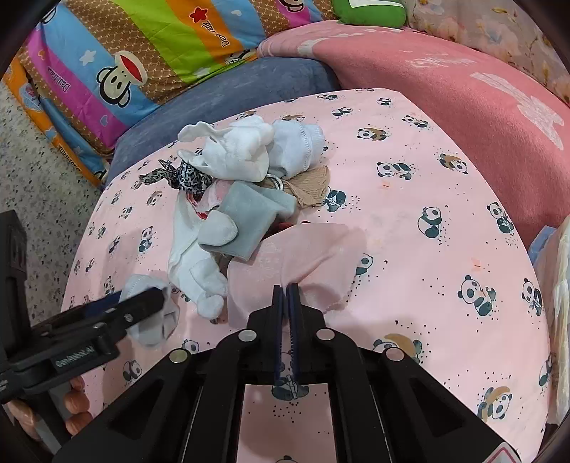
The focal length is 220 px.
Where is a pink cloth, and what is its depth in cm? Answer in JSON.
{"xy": [317, 256], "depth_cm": 13.4}
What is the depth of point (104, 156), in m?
0.62
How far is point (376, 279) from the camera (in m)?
0.14
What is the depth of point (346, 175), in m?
0.20
